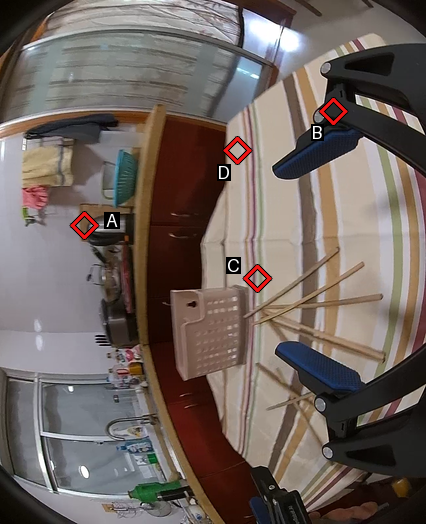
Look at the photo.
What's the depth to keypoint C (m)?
0.389
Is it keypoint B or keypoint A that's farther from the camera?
keypoint A
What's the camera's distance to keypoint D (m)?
0.431
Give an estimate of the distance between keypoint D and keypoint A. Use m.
1.091
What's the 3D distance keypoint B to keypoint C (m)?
0.348
